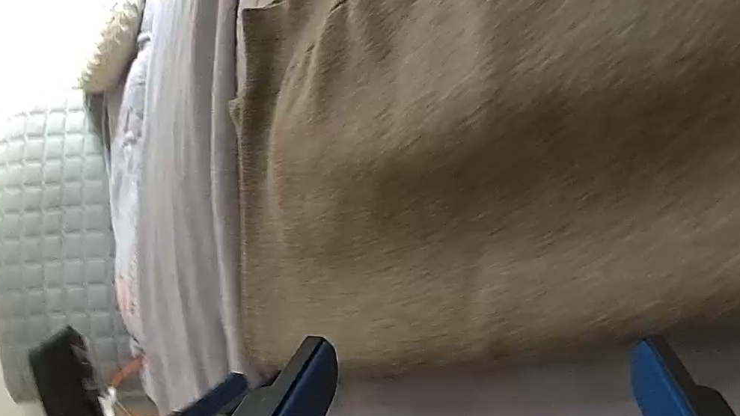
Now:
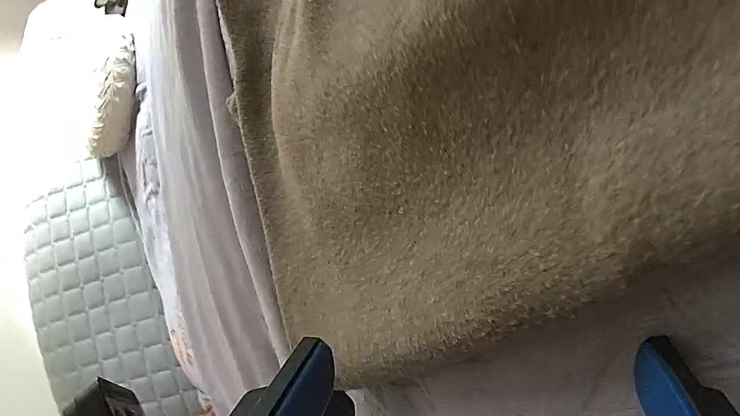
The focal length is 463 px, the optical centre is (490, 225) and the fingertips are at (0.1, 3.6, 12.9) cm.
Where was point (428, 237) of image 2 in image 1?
[372, 285]
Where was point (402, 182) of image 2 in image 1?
[362, 240]
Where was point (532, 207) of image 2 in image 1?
[441, 291]
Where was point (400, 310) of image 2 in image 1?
[341, 330]
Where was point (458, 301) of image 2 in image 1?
[384, 338]
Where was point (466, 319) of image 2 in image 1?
[386, 351]
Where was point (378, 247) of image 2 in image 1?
[334, 278]
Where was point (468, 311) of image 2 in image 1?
[389, 346]
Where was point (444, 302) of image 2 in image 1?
[374, 335]
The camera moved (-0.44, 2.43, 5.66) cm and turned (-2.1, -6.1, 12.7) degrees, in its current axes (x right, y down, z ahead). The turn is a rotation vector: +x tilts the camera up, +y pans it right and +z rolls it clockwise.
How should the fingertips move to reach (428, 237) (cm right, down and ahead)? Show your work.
Same point in image 1: (372, 285)
Lens distortion: too large to triangulate
Depth by eye ~ 15.2 cm
Right of the camera = (x - centre x) * depth / focal length = (428 - 490) * 15.2 / 463 = -2.0 cm
Down from the camera = (y - centre y) * depth / focal length = (237 - 225) * 15.2 / 463 = 0.4 cm
From the fingertips = (right, down, depth) - fingertips = (-2.0, 0.4, 15.2) - (0.1, 3.6, 12.9) = (-2.1, -3.2, 2.3) cm
Would the fingertips close on that exact spot? no
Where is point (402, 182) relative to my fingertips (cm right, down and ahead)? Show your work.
Same point in image 1: (362, 240)
Lens distortion: small
Without the rotation = (362, 240) rotated by (2.1, 6.1, -12.7) degrees = (418, 245)
Parallax in y = 245 - 182 = 63 px
Pixels from centre = 245 - 225 = 20 px
Depth = (focal length * move down - pixels from centre * move ahead) / parallax = (463 * 2.43 - 20 * 5.66) / 63 = (1125.09 - 113.2) / 63 = 1011.89 / 63 = 16.1 cm
Right of the camera = (x - centre x) * depth / focal length = (402 - 490) * 16.1 / 463 = -3.1 cm
Down from the camera = (y - centre y) * depth / focal length = (182 - 225) * 16.1 / 463 = -1.5 cm
From the fingertips = (right, down, depth) - fingertips = (-3.1, -1.5, 16.1) - (0.1, 3.6, 12.9) = (-3.2, -5.1, 3.2) cm
Would the fingertips close on that exact spot? no
